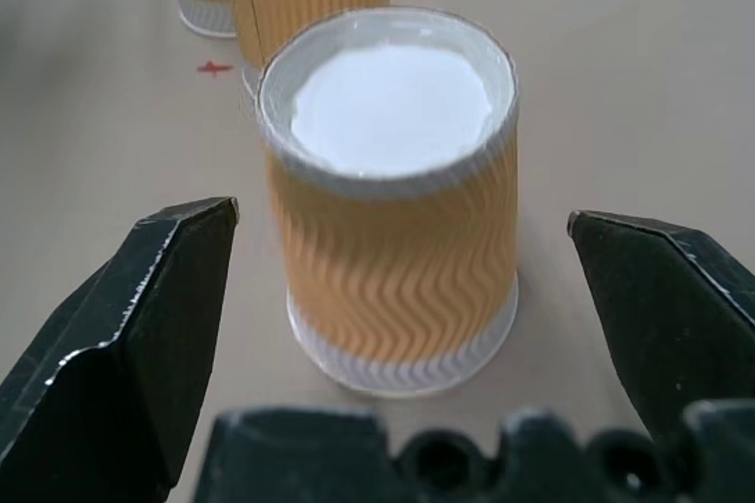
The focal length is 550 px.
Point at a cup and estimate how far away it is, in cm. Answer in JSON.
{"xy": [389, 106], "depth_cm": 12.4}
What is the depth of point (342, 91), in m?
0.128
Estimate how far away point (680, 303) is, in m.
0.072
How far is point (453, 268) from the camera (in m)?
0.130
